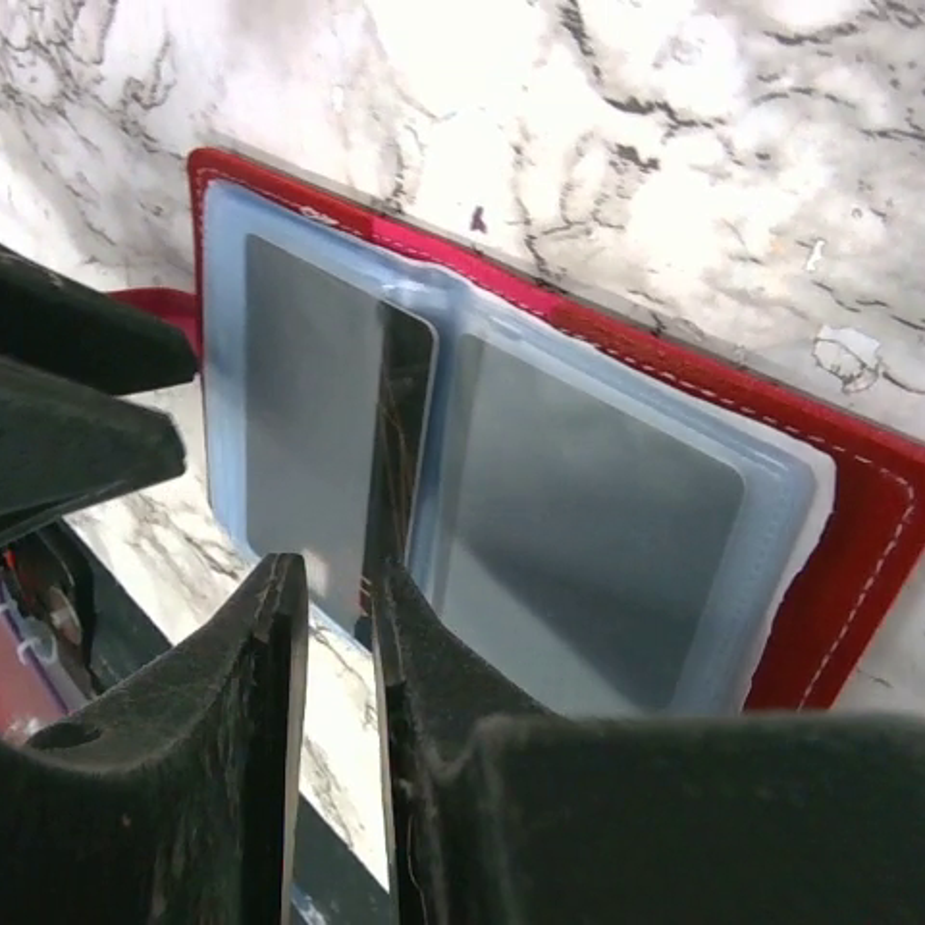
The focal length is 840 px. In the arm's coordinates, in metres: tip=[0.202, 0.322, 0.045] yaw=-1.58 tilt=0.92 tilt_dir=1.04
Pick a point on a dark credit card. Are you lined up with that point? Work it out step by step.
Dark credit card: at (396, 444)
Spot straight below the gripper: (427, 530)
Error right in the picture ~ -0.008 m
Error up in the picture ~ 0.015 m
Picture right, in the arm's axes = (cos(yaw), sin(yaw)) = (cos(-1.58), sin(-1.58)) = (-0.009, -1.000)
Picture up, in the arm's axes = (-sin(yaw), cos(yaw)) = (1.000, -0.009)
Move = error right * picture right + error up * picture up = -0.008 * (-0.009, -1.000) + 0.015 * (1.000, -0.009) = (0.015, 0.008) m
Goal = tip + move = (0.202, 0.322) + (0.015, 0.008) = (0.217, 0.330) m
Length of the move = sqrt(0.015**2 + 0.008**2) = 0.017 m
Lined up (within 0.02 m)? 0.017 < 0.02, so yes
